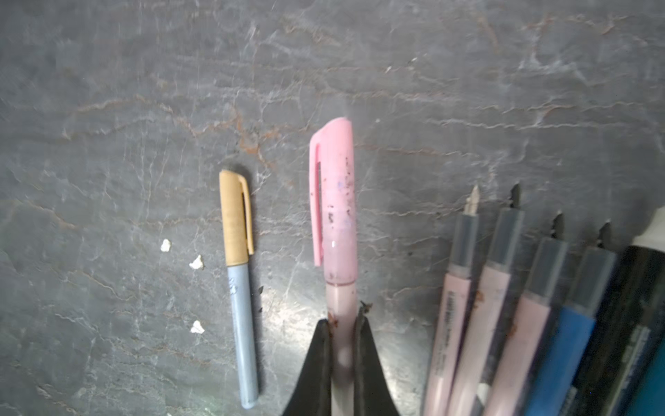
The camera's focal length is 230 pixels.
[request] Could you estimate how far the surface at [164, 211] is from the camera?
[reply] ~6.9 in
[request] For this photo, is the surface at [493, 394] or the surface at [253, 254] closer to the camera?
[reply] the surface at [493, 394]
[request] What's the 3D distance the surface at [424, 128] to the surface at [493, 394]?
[reply] ~5.4 in
[request] Depth reading at the surface at [424, 128]?
[reply] ~5.5 in
[request] How far back from the lens is the surface at [217, 287]?
[reply] ~6.3 in
[request] If I'm looking through this camera, how far away is the surface at [428, 137]?
[reply] ~5.5 in
[request] depth from camera for the surface at [606, 363]
[reply] ~4.2 in
